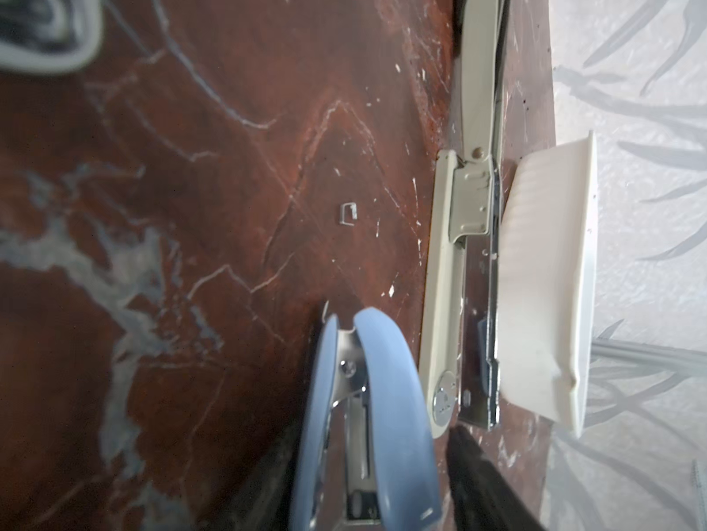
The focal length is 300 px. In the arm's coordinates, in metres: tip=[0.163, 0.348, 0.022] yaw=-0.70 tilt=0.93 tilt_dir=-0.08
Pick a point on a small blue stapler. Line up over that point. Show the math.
Small blue stapler: at (388, 414)
Where the gripper would land: (366, 438)
Error right in the picture ~ -0.005 m (measured parallel to the ground, though from here the point appears right of the landing spot)
Error up in the picture ~ 0.013 m
Picture right, in the arm's axes = (cos(yaw), sin(yaw)) = (cos(-0.70), sin(-0.70)) = (0.765, -0.644)
Picture up, in the arm's axes = (-sin(yaw), cos(yaw)) = (0.644, 0.765)
Move = error right * picture right + error up * picture up = -0.005 * (0.765, -0.644) + 0.013 * (0.644, 0.765) = (0.005, 0.013) m
Target = tip + move = (0.163, 0.348) + (0.005, 0.013) = (0.168, 0.361) m
Length of the move = sqrt(0.005**2 + 0.013**2) = 0.014 m
Lined up before moving (within 0.02 m)? 0.014 < 0.02, so yes
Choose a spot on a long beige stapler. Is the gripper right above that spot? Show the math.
Long beige stapler: at (461, 231)
Where the gripper would land: (366, 438)
Error right in the picture ~ 0.086 m
Error up in the picture ~ 0.070 m
Picture right, in the arm's axes = (cos(yaw), sin(yaw)) = (cos(-0.70), sin(-0.70)) = (0.765, -0.644)
Picture up, in the arm's axes = (-sin(yaw), cos(yaw)) = (0.644, 0.765)
Move = error right * picture right + error up * picture up = 0.086 * (0.765, -0.644) + 0.070 * (0.644, 0.765) = (0.111, -0.002) m
Target = tip + move = (0.163, 0.348) + (0.111, -0.002) = (0.274, 0.346) m
Length of the move = sqrt(0.111**2 + (-0.002)**2) = 0.111 m
Lined up (within 0.02 m)? 0.111 >= 0.02, so no
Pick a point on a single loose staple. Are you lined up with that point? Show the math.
Single loose staple: at (348, 213)
Where the gripper would land: (366, 438)
Error right in the picture ~ 0.011 m (measured parallel to the ground, though from here the point appears left of the landing spot)
Error up in the picture ~ 0.071 m
Picture right, in the arm's axes = (cos(yaw), sin(yaw)) = (cos(-0.70), sin(-0.70)) = (0.765, -0.644)
Picture up, in the arm's axes = (-sin(yaw), cos(yaw)) = (0.644, 0.765)
Move = error right * picture right + error up * picture up = 0.011 * (0.765, -0.644) + 0.071 * (0.644, 0.765) = (0.054, 0.047) m
Target = tip + move = (0.163, 0.348) + (0.054, 0.047) = (0.217, 0.395) m
Length of the move = sqrt(0.054**2 + 0.047**2) = 0.072 m
Lined up (within 0.02 m)? 0.072 >= 0.02, so no
